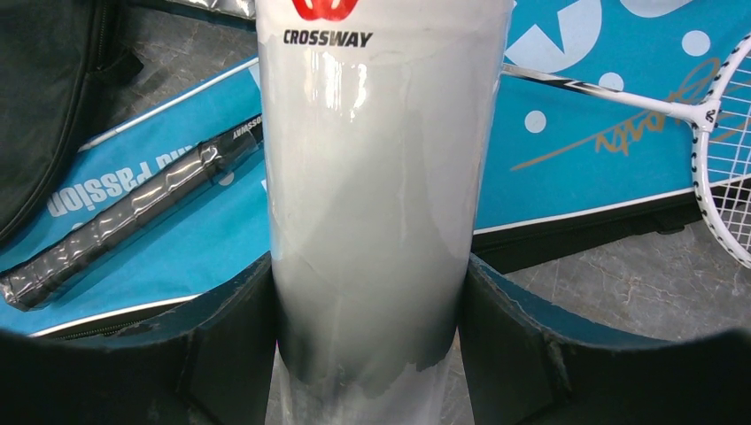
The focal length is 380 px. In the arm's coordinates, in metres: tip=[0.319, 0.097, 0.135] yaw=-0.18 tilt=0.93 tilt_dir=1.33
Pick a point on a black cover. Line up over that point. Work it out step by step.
Black cover: at (66, 57)
Going straight down, the gripper lands at: (369, 256)
Gap right in the picture ≈ -0.182 m
Gap up in the picture ≈ 0.117 m
Picture right, in the arm's axes = (cos(yaw), sin(yaw)) = (cos(-0.18), sin(-0.18)) = (0.984, -0.179)
Picture up, in the arm's axes = (-sin(yaw), cos(yaw)) = (0.179, 0.984)
Move = gap right × picture right + gap up × picture up = -0.182 × (0.984, -0.179) + 0.117 × (0.179, 0.984) = (-0.158, 0.148) m
Goal = tip + move = (0.319, 0.097) + (-0.158, 0.148) = (0.161, 0.245) m
Length of the move = √((-0.158)² + 0.148²) = 0.216 m
Lined up to begin with (within 0.02 m)? 0.216 ≥ 0.02, so no
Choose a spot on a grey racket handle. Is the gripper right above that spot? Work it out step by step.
Grey racket handle: at (37, 281)
Going straight down, the gripper lands at: (369, 256)
Gap right in the picture ≈ -0.194 m
Gap up in the picture ≈ -0.020 m
Picture right, in the arm's axes = (cos(yaw), sin(yaw)) = (cos(-0.18), sin(-0.18)) = (0.984, -0.179)
Picture up, in the arm's axes = (-sin(yaw), cos(yaw)) = (0.179, 0.984)
Move = gap right × picture right + gap up × picture up = -0.194 × (0.984, -0.179) + (-0.020) × (0.179, 0.984) = (-0.194, 0.015) m
Goal = tip + move = (0.319, 0.097) + (-0.194, 0.015) = (0.125, 0.112) m
Length of the move = √((-0.194)² + 0.015²) = 0.195 m
Lined up (within 0.02 m)? 0.195 ≥ 0.02, so no
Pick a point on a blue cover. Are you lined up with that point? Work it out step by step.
Blue cover: at (598, 161)
Going straight down, the gripper lands at: (369, 256)
Gap right in the picture ≈ 0.169 m
Gap up in the picture ≈ 0.059 m
Picture right, in the arm's axes = (cos(yaw), sin(yaw)) = (cos(-0.18), sin(-0.18)) = (0.984, -0.179)
Picture up, in the arm's axes = (-sin(yaw), cos(yaw)) = (0.179, 0.984)
Move = gap right × picture right + gap up × picture up = 0.169 × (0.984, -0.179) + 0.059 × (0.179, 0.984) = (0.177, 0.028) m
Goal = tip + move = (0.319, 0.097) + (0.177, 0.028) = (0.496, 0.125) m
Length of the move = √(0.177² + 0.028²) = 0.179 m
Lined up (within 0.02 m)? 0.179 ≥ 0.02, so no
